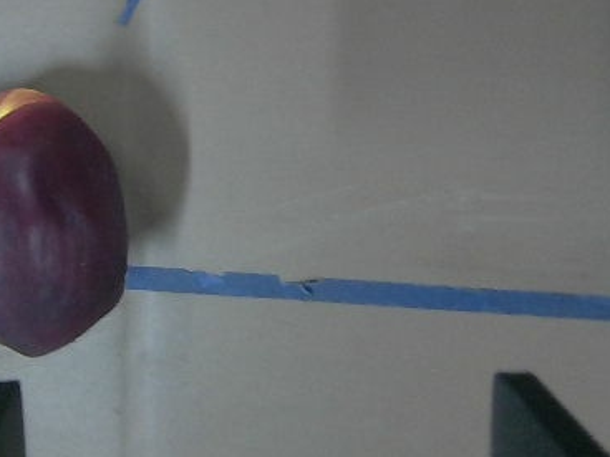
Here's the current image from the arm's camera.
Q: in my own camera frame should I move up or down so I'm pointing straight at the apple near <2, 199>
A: Up
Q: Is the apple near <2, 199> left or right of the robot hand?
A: Left
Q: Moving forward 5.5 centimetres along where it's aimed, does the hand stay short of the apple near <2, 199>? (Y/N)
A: Y
